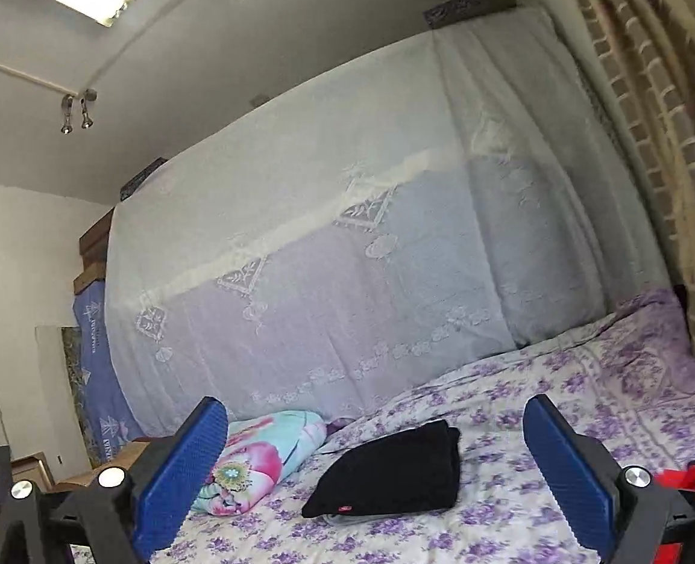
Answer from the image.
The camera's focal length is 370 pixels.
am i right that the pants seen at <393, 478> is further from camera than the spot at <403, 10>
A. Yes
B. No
B. No
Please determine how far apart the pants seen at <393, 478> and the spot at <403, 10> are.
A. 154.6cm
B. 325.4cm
A. 154.6cm
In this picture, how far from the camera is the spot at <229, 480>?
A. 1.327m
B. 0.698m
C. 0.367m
B. 0.698m
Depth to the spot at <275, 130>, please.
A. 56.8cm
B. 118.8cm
B. 118.8cm
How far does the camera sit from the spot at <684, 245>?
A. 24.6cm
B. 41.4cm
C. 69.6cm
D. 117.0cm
B. 41.4cm
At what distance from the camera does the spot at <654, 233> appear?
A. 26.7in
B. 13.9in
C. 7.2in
A. 26.7in
